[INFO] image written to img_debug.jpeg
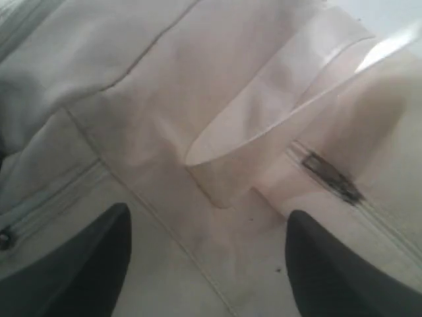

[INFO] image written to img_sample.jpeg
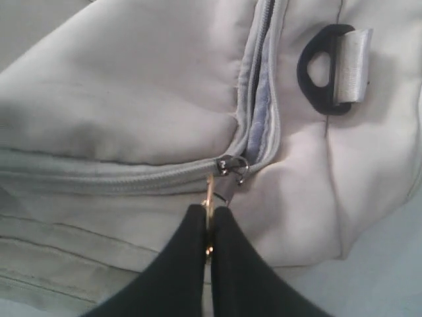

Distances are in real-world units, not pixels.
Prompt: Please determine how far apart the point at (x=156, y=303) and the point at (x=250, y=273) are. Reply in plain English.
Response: My estimate is 24 mm.

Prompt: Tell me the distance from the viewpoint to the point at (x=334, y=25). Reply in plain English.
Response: I'd estimate 144 mm.

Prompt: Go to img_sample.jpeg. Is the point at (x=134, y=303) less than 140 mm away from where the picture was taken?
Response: yes

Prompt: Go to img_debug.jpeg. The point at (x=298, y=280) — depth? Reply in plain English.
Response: Close to 106 mm.

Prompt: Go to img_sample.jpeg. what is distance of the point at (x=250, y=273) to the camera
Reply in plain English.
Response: Depth: 76 mm.

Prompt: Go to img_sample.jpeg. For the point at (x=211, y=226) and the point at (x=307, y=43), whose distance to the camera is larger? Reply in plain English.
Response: The point at (x=307, y=43).

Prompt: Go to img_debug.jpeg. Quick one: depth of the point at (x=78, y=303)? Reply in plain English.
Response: Depth: 75 mm.

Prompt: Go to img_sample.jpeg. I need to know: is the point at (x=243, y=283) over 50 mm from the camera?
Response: yes

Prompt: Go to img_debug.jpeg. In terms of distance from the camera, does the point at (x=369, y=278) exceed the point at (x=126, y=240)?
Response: no

